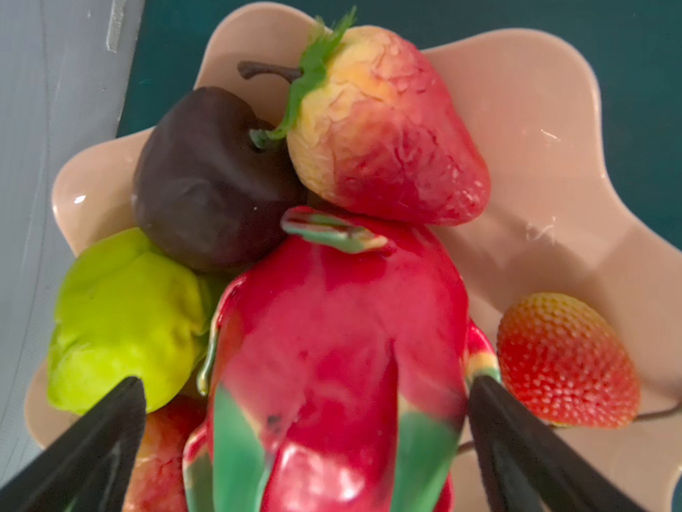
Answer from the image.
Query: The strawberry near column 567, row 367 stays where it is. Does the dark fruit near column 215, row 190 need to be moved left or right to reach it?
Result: right
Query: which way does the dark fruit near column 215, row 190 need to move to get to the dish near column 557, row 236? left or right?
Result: right
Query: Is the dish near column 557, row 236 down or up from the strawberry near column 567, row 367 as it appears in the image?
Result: up
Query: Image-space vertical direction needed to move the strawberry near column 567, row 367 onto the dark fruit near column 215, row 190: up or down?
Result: up
